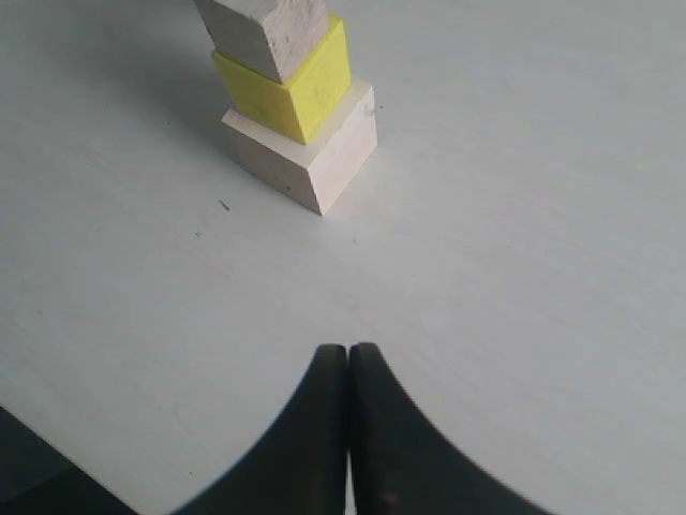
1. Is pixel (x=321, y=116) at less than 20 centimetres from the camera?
no
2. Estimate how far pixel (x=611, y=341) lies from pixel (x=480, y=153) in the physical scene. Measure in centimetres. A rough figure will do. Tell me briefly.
About 17 centimetres apart.
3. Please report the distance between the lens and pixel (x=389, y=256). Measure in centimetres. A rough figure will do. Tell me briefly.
It's roughly 41 centimetres from the lens.
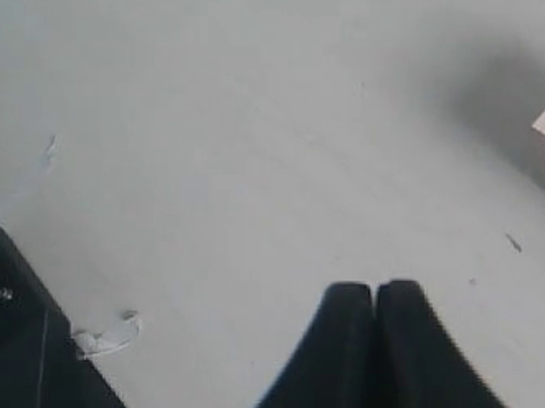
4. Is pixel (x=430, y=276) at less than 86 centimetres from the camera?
yes
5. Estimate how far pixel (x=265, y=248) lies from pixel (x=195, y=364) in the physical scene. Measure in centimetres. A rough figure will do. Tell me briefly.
About 8 centimetres apart.
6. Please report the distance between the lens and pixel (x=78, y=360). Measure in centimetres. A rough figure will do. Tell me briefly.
It's roughly 55 centimetres from the lens.
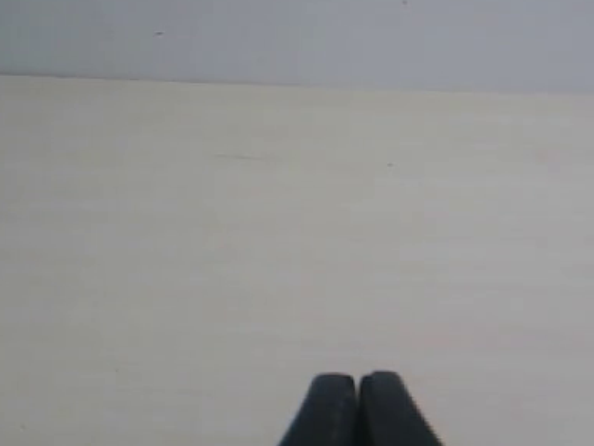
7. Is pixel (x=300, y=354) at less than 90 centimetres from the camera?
yes
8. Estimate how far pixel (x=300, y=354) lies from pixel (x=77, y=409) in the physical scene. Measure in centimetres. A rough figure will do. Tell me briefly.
About 11 centimetres apart.
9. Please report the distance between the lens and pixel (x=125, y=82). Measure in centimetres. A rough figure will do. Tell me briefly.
It's roughly 68 centimetres from the lens.
